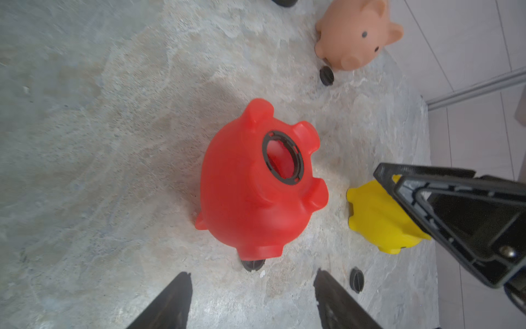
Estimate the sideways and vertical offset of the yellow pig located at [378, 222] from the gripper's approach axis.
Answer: The sideways and vertical offset from the gripper's axis to the yellow pig located at [378, 222] is 7.7 inches right and 4.3 inches down.
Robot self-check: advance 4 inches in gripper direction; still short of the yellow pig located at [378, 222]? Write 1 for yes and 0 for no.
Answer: 1
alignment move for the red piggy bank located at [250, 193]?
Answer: You point straight at the red piggy bank located at [250, 193] after moving 0.1 inches left and 1.1 inches up.
